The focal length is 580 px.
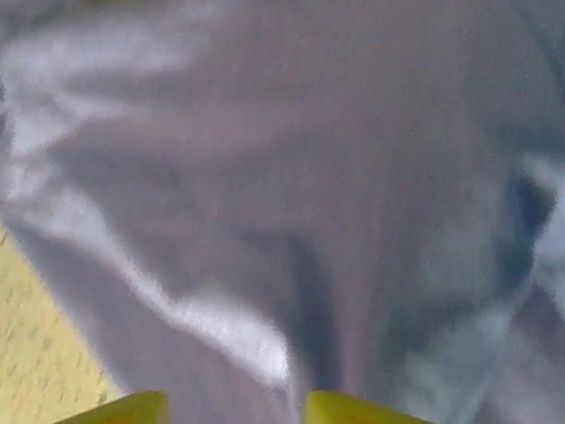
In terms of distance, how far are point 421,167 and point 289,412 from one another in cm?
7.9

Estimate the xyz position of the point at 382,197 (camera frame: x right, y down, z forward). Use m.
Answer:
(0.026, -0.004, 0.158)

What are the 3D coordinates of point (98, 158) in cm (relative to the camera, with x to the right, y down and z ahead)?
(-6.3, -1.8, 19.5)

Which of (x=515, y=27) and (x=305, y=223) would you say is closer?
(x=515, y=27)

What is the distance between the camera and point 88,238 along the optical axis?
19.8cm

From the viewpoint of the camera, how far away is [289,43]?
0.168 metres

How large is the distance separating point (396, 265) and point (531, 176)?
0.129 feet

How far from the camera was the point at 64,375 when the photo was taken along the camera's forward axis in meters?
0.208

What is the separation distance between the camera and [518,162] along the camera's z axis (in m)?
0.145

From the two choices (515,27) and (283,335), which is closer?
(515,27)

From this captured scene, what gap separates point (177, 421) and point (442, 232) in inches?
4.03

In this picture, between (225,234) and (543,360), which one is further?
(225,234)

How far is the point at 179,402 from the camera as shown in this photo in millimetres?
185

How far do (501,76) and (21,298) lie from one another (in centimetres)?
18.1

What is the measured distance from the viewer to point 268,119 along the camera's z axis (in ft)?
0.559

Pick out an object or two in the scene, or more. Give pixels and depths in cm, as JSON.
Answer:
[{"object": "shirt", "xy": [241, 139], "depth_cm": 17.4}]

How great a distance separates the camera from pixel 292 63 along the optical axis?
0.168m

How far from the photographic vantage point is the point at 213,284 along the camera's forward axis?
17.8 centimetres
